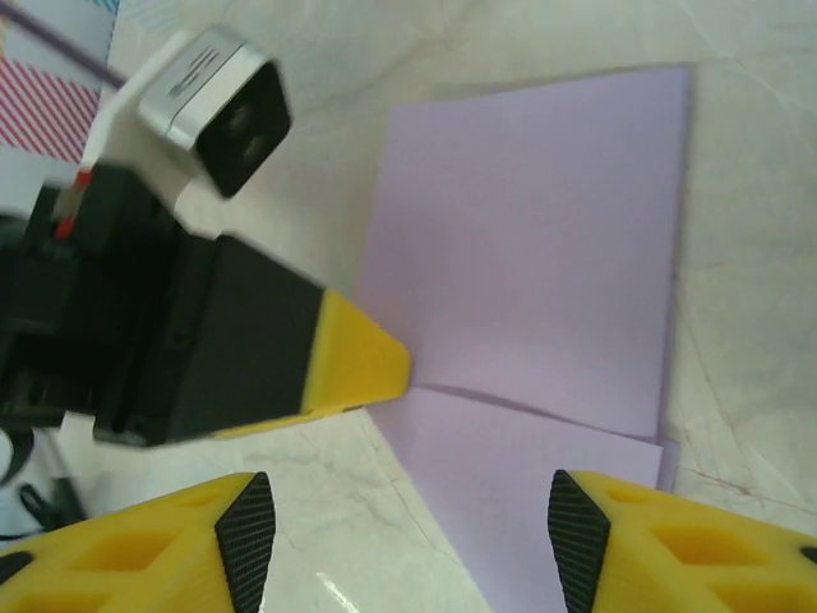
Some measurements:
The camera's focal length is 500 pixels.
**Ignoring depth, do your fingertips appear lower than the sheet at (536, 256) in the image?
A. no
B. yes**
B.

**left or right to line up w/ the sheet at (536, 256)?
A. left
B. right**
B.

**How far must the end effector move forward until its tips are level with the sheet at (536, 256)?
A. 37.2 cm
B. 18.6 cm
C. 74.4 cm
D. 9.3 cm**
D.

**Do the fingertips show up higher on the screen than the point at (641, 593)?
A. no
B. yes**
B.

